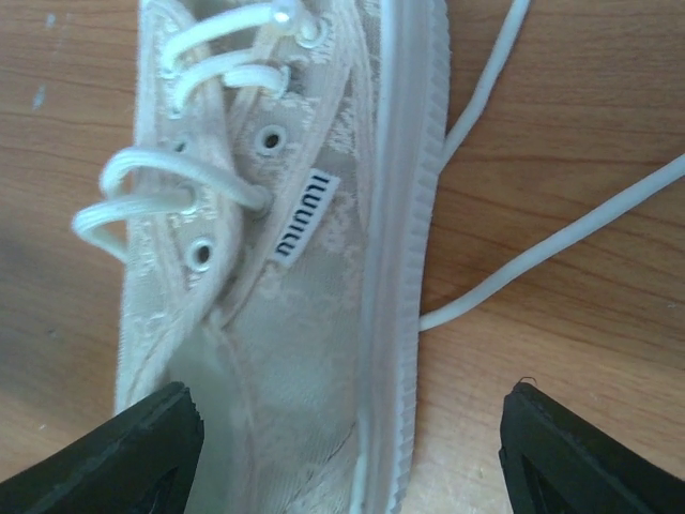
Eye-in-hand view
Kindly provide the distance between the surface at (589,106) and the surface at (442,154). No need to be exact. roughly 5 cm
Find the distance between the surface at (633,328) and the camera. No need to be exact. roughly 13 cm
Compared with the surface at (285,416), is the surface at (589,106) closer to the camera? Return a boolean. false
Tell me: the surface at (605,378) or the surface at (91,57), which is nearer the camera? the surface at (605,378)
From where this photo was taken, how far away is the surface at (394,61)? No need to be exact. roughly 10 cm
